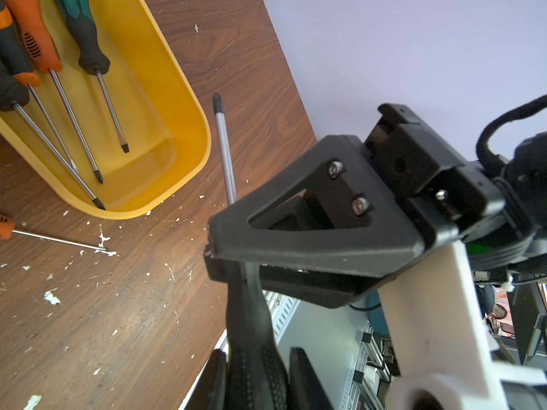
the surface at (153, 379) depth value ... 9.8 in
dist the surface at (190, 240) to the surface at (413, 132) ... 11.0 in
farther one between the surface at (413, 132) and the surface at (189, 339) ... the surface at (189, 339)
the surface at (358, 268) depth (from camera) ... 3.6 in
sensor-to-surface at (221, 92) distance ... 15.2 in
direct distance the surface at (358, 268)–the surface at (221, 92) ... 14.7 in
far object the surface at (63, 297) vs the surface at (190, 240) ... the surface at (190, 240)
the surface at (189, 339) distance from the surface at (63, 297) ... 6.0 in
